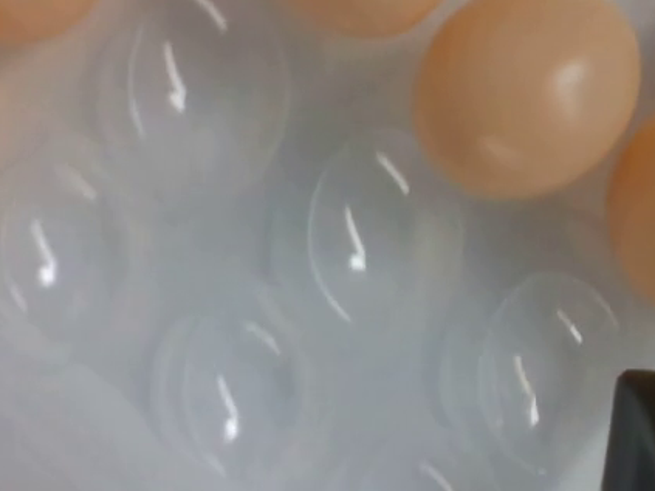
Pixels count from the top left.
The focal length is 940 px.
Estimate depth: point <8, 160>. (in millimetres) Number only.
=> 224
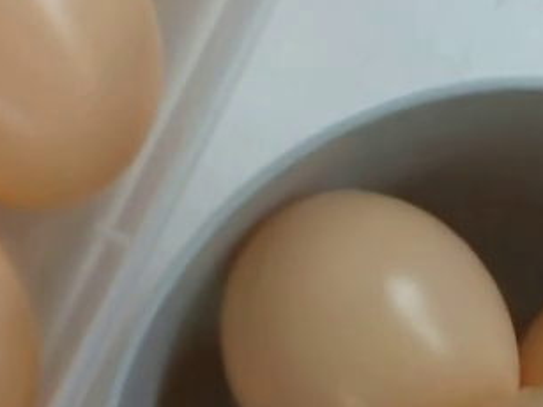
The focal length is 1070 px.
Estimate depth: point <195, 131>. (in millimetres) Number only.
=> 189
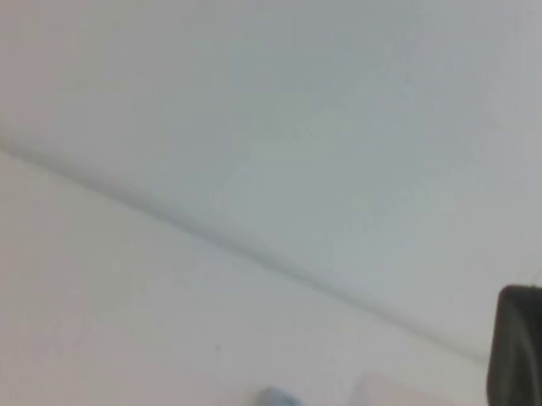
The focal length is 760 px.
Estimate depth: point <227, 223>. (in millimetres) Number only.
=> 679
